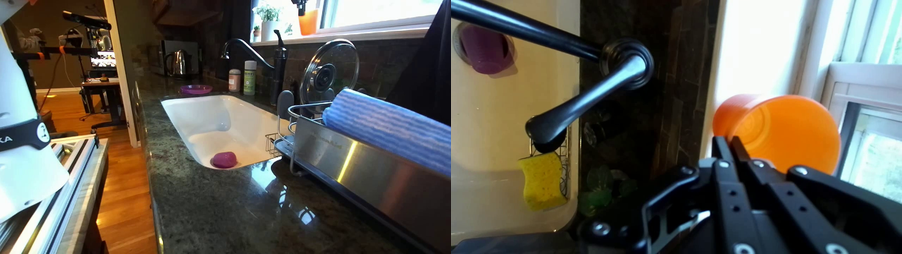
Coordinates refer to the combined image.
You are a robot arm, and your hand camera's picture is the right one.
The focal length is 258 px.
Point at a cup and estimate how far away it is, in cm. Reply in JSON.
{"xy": [793, 130], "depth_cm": 20.0}
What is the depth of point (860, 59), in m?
0.259
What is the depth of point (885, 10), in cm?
24.3
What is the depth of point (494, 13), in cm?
21.2
